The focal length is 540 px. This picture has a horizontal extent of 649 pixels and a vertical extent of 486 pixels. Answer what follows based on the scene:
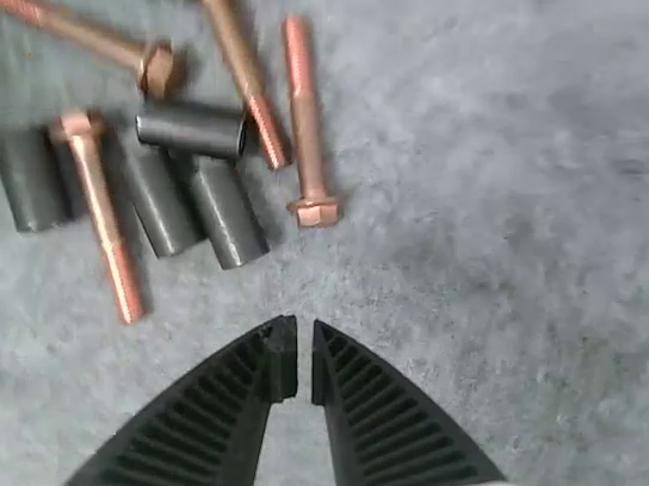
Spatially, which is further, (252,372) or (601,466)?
(601,466)

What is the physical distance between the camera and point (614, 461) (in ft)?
0.70

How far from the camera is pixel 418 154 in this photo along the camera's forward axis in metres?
0.20

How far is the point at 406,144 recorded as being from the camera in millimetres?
203

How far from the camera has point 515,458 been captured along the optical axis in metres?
0.21

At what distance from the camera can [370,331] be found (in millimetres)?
203

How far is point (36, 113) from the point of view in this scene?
0.19 metres

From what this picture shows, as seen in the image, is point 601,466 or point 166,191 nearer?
point 166,191

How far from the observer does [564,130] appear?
0.682 feet

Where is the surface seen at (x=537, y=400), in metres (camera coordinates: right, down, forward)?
(0.083, 0.062, 0.209)

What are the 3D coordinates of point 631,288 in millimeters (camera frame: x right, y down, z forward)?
(122, 18, 211)

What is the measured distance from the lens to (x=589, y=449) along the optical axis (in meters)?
0.21

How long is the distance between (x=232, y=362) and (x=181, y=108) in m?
0.10

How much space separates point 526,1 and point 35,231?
0.20 metres

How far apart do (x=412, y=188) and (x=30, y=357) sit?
151 millimetres

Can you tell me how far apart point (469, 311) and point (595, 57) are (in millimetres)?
111

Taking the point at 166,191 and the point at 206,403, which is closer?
the point at 206,403

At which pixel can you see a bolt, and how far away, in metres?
(304, 119), 0.191 metres
